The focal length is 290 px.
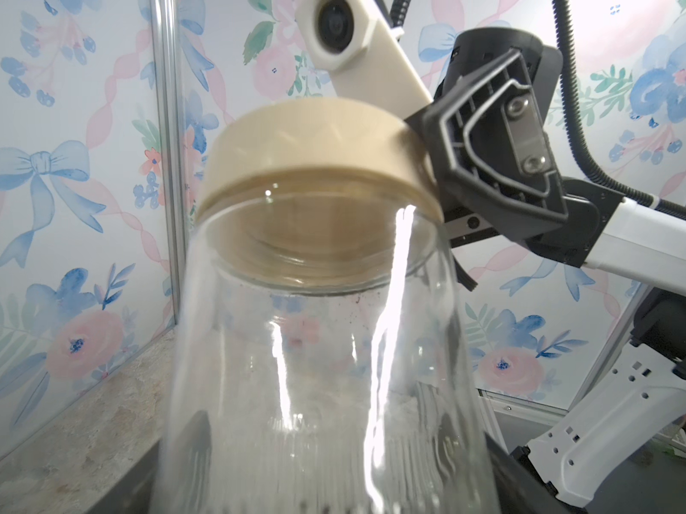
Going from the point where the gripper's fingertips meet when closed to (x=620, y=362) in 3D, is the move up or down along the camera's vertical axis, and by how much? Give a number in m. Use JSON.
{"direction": "down", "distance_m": 0.062}

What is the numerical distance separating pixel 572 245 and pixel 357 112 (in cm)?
21.4

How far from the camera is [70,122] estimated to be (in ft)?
1.490

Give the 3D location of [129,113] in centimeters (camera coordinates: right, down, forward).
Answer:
(-41.0, -25.8, 54.7)

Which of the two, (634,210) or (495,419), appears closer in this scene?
(634,210)

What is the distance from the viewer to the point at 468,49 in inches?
7.76

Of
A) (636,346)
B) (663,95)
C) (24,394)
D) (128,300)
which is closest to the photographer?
(636,346)

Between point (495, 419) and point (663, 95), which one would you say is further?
point (495, 419)

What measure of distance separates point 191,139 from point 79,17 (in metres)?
0.234

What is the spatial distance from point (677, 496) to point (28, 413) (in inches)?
44.83

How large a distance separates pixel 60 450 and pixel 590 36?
1.030 metres

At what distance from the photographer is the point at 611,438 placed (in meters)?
0.326

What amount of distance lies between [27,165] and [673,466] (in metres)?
1.247

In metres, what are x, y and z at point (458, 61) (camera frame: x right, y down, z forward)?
(0.080, -0.127, 0.204)

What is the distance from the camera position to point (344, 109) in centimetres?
7.0

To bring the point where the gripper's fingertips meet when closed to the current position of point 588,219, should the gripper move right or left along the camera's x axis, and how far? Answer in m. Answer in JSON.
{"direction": "right", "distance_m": 0.172}

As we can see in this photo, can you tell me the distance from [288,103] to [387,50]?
102mm

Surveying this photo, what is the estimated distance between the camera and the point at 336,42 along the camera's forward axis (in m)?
0.149

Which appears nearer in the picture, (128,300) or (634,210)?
(634,210)

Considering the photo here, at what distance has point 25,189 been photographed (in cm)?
41.1

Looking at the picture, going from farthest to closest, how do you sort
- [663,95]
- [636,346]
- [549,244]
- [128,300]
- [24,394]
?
1. [128,300]
2. [663,95]
3. [24,394]
4. [636,346]
5. [549,244]

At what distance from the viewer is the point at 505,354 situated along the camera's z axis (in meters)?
0.672

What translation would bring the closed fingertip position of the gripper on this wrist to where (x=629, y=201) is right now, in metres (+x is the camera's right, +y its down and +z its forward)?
(0.214, -0.090, 0.124)

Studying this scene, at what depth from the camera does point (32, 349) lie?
1.469 ft

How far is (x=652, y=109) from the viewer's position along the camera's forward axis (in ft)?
1.618

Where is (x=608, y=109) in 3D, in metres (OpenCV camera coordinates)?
(0.448, -0.232, 0.500)

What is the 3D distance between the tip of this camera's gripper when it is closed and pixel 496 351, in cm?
69.7
